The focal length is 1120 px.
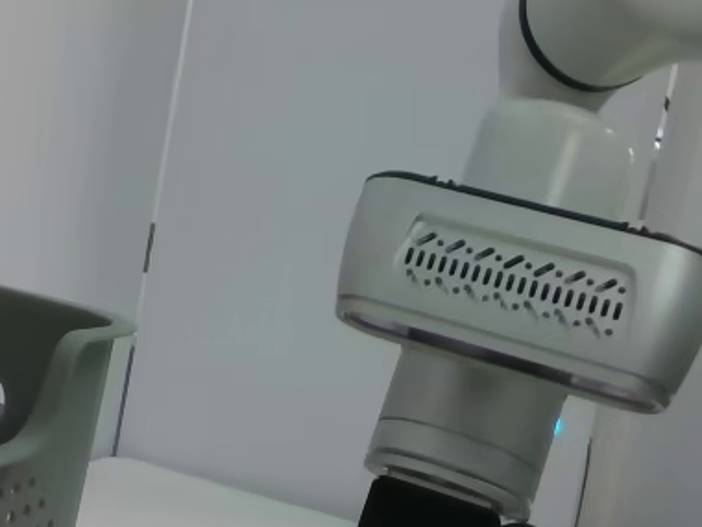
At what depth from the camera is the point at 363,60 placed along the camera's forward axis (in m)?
0.933

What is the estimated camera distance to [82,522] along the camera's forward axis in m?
0.787

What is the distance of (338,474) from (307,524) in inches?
2.55

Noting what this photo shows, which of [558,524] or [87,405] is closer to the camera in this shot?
[87,405]

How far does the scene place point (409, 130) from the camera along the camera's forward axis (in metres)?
0.926

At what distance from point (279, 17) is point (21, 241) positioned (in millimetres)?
303

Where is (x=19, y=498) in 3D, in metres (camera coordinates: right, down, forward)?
(-0.113, 0.080, 0.376)

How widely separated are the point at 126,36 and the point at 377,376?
0.339 meters

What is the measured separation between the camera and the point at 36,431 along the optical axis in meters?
0.369

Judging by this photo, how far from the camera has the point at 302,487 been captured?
3.107 ft

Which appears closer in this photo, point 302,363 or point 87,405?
point 87,405

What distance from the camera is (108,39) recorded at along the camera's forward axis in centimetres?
84.7

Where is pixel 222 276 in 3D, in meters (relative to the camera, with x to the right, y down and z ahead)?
(-0.110, 0.011, 0.959)

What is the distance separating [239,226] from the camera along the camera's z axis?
3.134 feet

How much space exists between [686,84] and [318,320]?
34.4 cm

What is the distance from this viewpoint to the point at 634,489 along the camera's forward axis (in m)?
0.906

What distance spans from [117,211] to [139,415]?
0.620 feet

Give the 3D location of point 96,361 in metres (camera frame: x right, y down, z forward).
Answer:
(-0.093, 0.036, 0.407)

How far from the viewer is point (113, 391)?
96.6 centimetres

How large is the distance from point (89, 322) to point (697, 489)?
1.957 feet
